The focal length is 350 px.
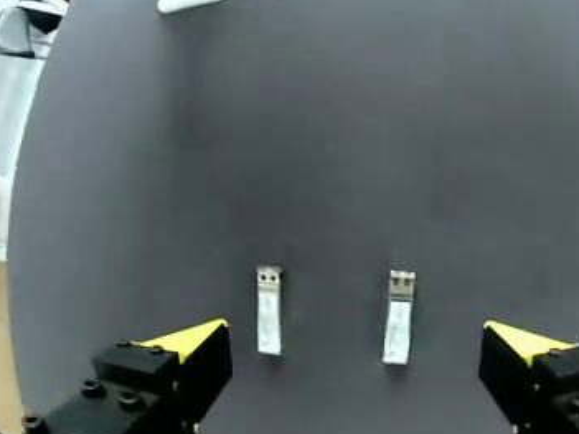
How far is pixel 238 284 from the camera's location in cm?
22.5

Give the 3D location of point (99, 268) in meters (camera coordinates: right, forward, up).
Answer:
(-0.167, 0.268, -0.045)

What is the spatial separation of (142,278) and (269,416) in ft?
0.451

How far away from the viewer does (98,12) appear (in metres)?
0.324

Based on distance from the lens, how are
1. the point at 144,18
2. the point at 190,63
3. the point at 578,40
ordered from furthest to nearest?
the point at 144,18 > the point at 190,63 > the point at 578,40

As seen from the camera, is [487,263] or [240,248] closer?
[487,263]

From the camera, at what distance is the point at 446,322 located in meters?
0.183

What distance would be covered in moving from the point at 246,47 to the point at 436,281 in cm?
21.7

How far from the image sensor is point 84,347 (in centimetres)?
26.8

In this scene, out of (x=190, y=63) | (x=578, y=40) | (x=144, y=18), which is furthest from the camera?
(x=144, y=18)

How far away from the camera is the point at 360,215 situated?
207mm

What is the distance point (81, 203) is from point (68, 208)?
0.075 ft

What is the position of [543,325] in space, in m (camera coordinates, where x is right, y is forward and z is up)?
(0.151, 0.163, -0.070)

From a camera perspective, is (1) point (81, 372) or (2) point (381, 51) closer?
(2) point (381, 51)

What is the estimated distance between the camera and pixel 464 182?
0.189m

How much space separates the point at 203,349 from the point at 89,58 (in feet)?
1.189

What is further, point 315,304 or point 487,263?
point 315,304

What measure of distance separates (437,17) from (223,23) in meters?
0.173

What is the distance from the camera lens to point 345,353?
0.654 feet

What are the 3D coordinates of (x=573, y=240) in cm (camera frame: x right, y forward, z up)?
(17.4, 16.2, -1.7)

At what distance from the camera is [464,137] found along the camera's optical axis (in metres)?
0.191

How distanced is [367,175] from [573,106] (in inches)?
6.14

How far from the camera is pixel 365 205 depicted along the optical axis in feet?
0.677
